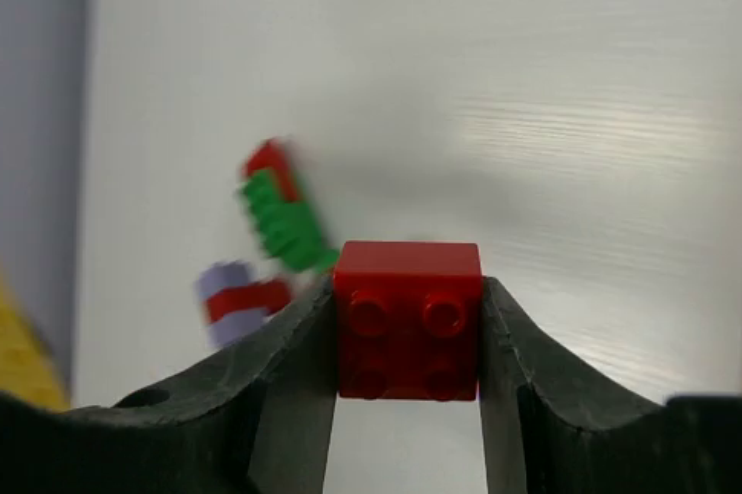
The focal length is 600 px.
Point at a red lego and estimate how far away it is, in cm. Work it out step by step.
Location: (407, 318)
Opposite edges: (406, 397), (409, 241)
Span in pixels = sqrt((409 - 406)**2 + (397 - 241)**2) = 156 px
Actual span ~ 3.7 cm
Distance from the camera = focal length * actual span / span in pixels = 600 * 3.7 / 156 = 14.2 cm
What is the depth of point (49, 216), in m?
0.736
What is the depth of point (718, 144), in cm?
30.4
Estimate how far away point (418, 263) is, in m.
0.138
